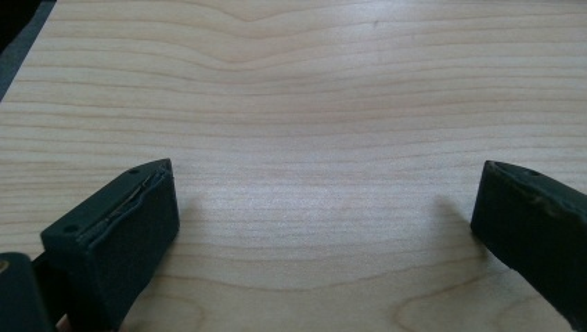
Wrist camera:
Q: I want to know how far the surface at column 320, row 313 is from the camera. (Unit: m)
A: The depth is 0.110 metres.
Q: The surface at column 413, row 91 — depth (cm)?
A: Looks like 15.5 centimetres.
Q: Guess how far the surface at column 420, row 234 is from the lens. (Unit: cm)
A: Roughly 12.2 centimetres.
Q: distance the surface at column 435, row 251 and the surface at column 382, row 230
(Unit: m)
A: approx 0.022 metres
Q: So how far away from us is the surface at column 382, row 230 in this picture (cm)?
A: It's roughly 12.3 centimetres from the lens.
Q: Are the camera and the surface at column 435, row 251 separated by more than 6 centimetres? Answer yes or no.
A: yes
